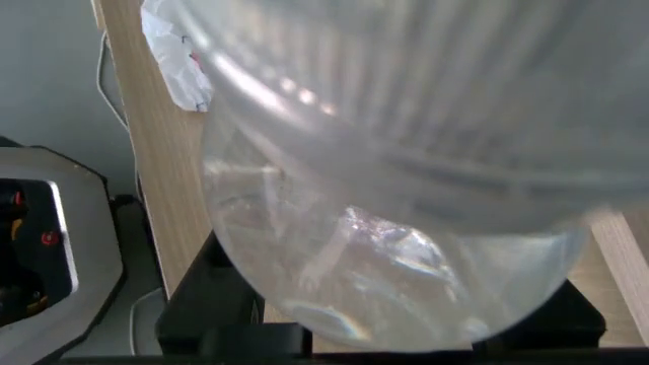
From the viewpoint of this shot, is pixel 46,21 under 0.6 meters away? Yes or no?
No
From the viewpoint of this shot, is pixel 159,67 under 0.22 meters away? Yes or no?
No
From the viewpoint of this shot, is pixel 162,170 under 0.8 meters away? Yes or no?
Yes
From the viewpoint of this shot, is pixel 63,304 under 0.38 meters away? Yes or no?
No
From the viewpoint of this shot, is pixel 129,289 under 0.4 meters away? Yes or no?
No
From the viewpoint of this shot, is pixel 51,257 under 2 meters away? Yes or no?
Yes
